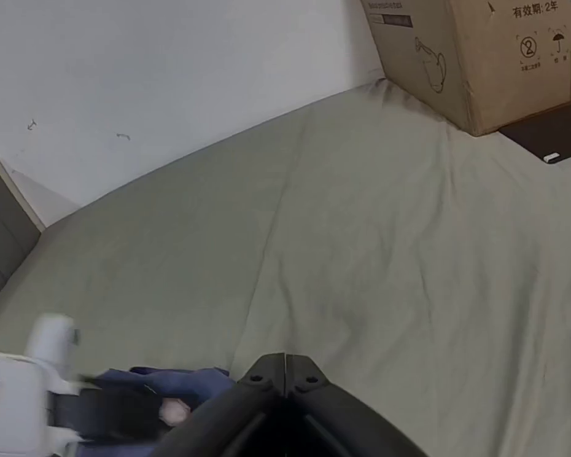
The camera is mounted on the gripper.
From the camera's viewpoint, the farther of the spot at pixel column 171, row 158 and the spot at pixel column 487, row 13 is the spot at pixel column 171, row 158.
The image puts the spot at pixel column 76, row 324 at a depth of 0.575 metres.
Of the spot at pixel column 503, row 341 and the spot at pixel column 516, row 215, nearest the camera position is the spot at pixel column 503, row 341.
From the look of it, the spot at pixel column 27, row 305 is 0.738 metres from the camera.
As the crow flies, the spot at pixel column 27, row 305 to the spot at pixel column 487, row 13 is 1.194 metres.
The z-distance from the camera to the spot at pixel column 432, row 31 is 0.562 metres.
